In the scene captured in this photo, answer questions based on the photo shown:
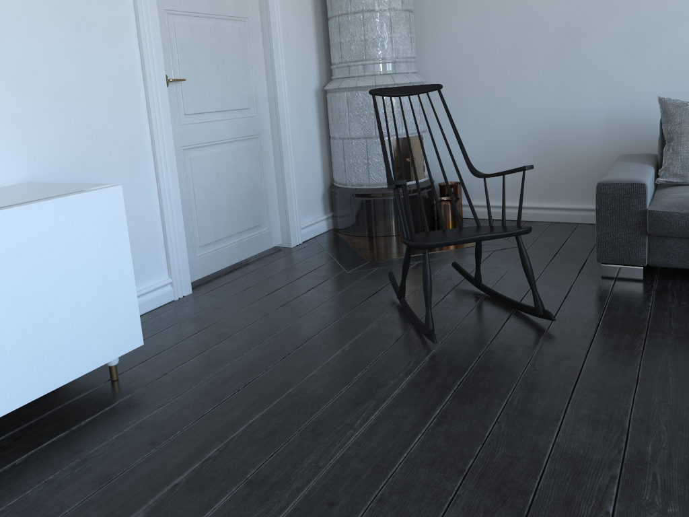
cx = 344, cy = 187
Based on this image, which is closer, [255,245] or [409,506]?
[409,506]

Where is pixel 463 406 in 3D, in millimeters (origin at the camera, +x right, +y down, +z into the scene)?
(375, 686, 1862)

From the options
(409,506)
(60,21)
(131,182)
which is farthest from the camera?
(131,182)

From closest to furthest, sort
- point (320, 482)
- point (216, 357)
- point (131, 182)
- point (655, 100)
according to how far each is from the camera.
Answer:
point (320, 482), point (216, 357), point (131, 182), point (655, 100)

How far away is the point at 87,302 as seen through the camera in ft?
6.62

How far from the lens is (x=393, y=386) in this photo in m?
2.01

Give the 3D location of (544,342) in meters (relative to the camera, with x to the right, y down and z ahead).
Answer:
(0.76, 0.59, 2.26)

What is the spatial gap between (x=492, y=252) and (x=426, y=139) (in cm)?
107

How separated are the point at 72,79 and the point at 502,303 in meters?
2.15

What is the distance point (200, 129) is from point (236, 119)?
310 mm

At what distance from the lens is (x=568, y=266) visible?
10.3 feet

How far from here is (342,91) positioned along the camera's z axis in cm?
401

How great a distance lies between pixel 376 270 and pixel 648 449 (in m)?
1.87

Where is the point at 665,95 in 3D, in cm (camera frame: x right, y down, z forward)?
(197, -56, 364)

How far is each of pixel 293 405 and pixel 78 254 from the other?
877 mm

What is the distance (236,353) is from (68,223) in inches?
33.0

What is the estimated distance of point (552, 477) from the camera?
58.9 inches

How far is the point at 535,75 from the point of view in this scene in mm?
4007

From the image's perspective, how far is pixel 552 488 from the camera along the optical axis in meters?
1.46

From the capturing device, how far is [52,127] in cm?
250

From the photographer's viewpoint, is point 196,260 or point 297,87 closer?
point 196,260

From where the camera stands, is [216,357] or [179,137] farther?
[179,137]

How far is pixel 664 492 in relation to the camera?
4.64 feet
